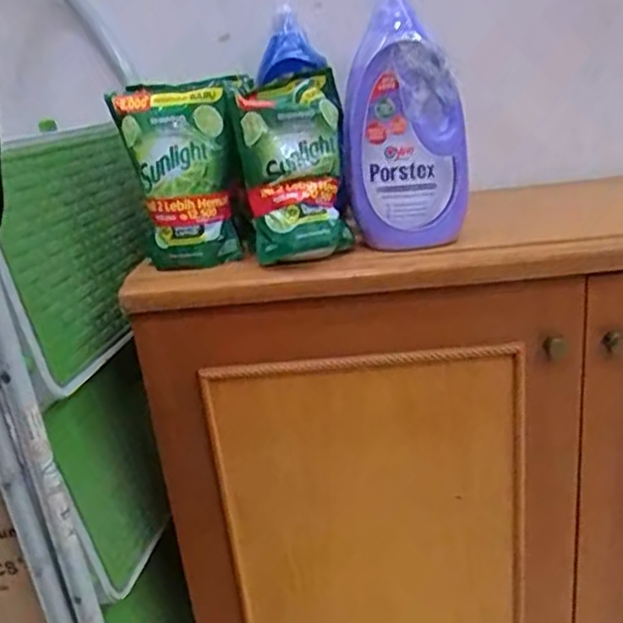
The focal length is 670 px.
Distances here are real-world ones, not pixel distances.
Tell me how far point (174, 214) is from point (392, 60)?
0.27m

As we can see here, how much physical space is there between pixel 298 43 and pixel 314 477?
1.738 feet

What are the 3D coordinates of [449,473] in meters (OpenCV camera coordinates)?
(0.163, 0.192, 0.789)

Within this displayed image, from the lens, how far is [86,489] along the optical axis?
774mm

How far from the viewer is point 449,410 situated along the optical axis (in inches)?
29.93

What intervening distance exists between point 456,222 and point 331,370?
0.689 ft

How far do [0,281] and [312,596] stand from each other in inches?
20.89

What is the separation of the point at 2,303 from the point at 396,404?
42.2 centimetres

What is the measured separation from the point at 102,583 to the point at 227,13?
2.482ft

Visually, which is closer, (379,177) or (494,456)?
(379,177)

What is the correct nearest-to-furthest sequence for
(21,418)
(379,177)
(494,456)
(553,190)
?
(21,418)
(379,177)
(494,456)
(553,190)

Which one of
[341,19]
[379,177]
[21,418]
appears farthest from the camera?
[341,19]

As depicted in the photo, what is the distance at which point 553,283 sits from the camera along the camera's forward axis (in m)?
0.70

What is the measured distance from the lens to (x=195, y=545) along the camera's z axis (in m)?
0.80

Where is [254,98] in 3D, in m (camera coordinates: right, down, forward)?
(-0.059, -0.223, 0.712)

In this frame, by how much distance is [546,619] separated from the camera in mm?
876

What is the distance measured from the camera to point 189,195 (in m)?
0.71

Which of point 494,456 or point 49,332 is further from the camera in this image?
point 494,456

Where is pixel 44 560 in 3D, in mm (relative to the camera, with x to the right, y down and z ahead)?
(-287, 267, 712)

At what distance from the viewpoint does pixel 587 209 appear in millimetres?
997

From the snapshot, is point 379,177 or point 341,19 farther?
point 341,19

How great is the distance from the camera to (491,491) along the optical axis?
796 millimetres

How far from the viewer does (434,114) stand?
71.3 centimetres
